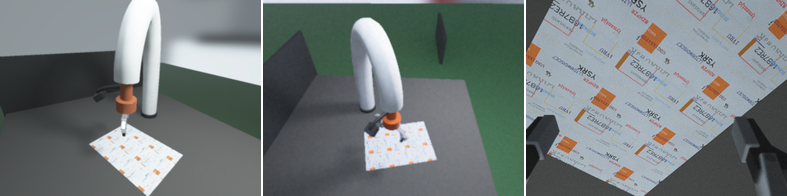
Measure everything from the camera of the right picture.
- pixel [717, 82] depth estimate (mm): 231
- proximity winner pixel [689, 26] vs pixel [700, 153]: pixel [689, 26]
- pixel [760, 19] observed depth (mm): 198
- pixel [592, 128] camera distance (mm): 260
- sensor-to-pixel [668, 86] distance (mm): 233
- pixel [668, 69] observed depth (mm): 222
